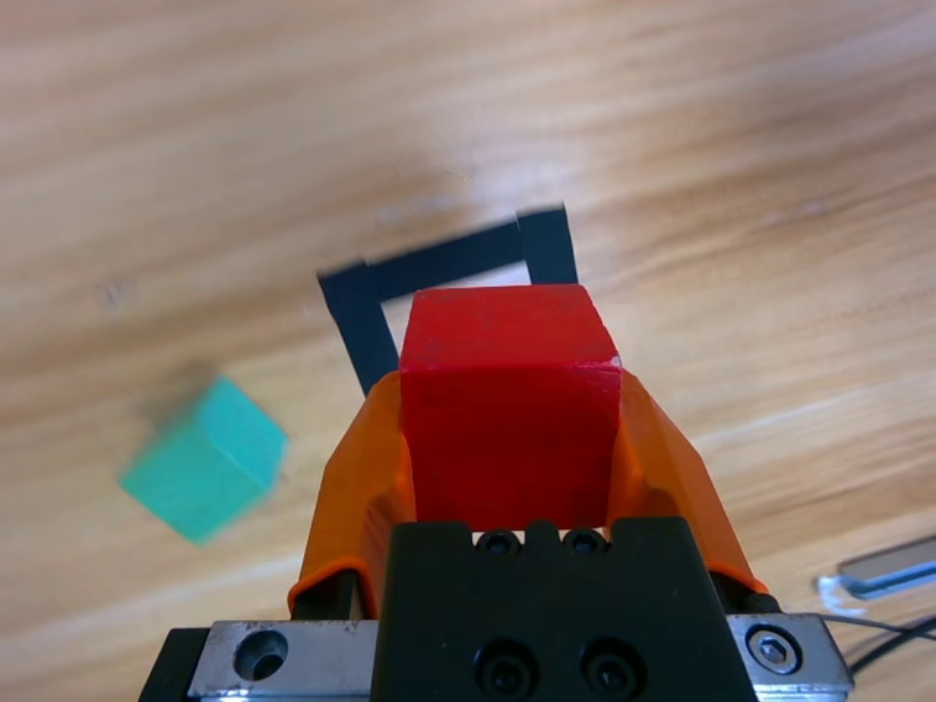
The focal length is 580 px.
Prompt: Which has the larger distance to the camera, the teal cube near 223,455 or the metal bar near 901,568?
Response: the metal bar

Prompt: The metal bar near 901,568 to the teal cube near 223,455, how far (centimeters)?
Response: approximately 36.2 centimeters

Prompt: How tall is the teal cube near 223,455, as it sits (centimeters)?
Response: approximately 4.1 centimeters

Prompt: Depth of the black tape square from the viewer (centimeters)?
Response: approximately 23.4 centimeters

